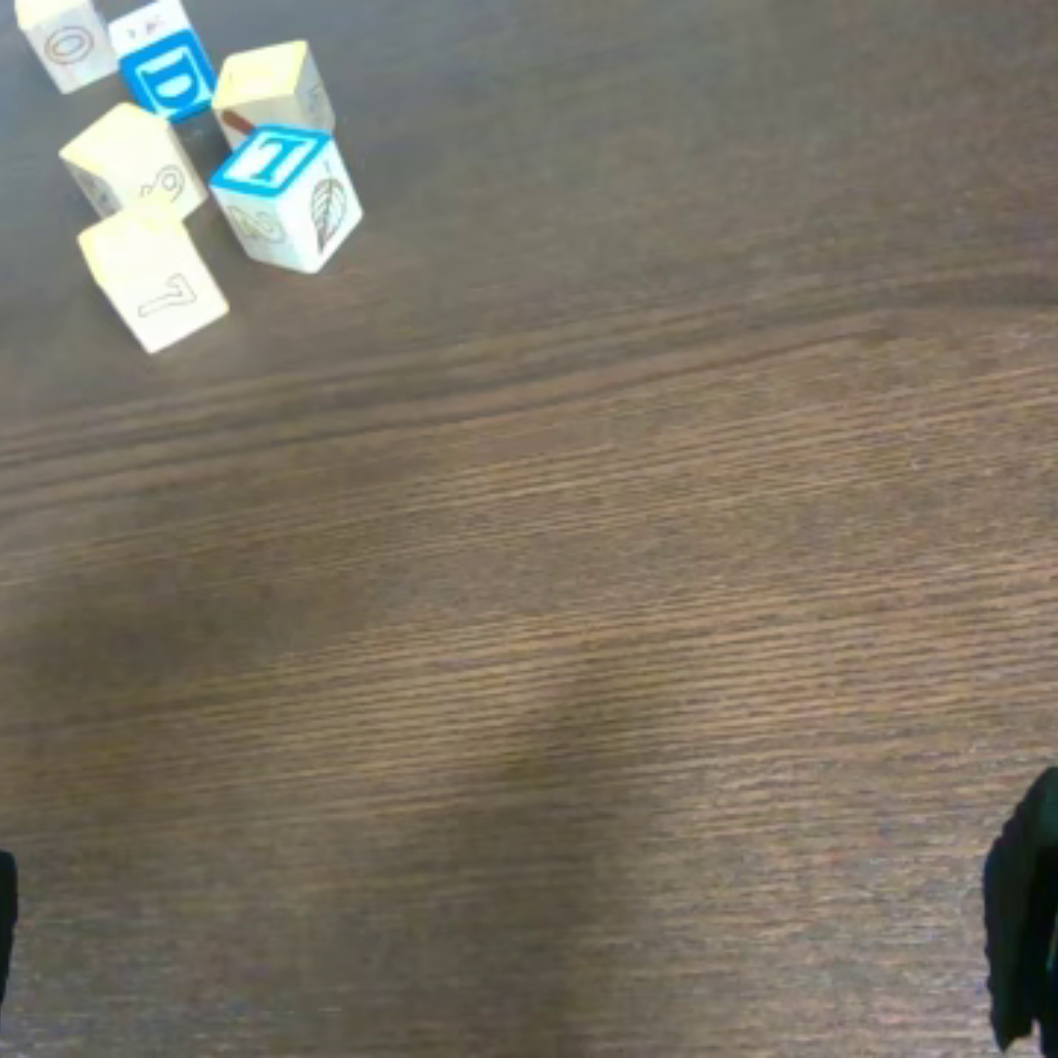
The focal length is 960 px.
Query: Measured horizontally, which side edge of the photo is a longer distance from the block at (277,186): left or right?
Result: Right.
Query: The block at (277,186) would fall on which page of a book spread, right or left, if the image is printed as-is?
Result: Left.
